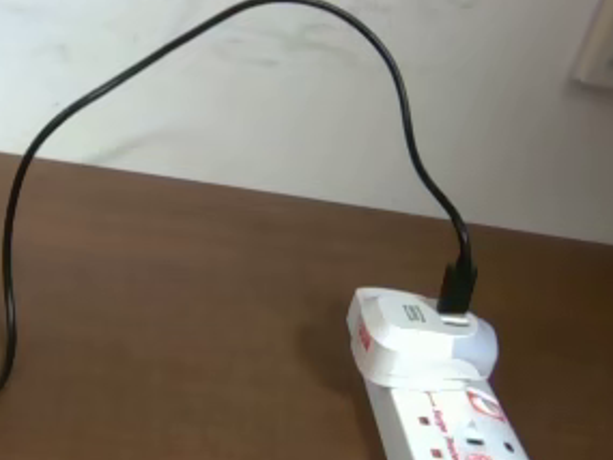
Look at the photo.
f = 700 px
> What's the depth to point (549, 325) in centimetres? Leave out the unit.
54.5
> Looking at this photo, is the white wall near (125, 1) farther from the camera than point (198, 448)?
yep
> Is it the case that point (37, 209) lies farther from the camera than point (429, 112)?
nope
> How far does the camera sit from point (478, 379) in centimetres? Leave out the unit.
38.9
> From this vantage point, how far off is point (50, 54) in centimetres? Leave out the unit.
54.9
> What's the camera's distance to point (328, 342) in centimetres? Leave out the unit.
44.9
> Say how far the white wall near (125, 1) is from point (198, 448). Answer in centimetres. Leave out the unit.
36.5
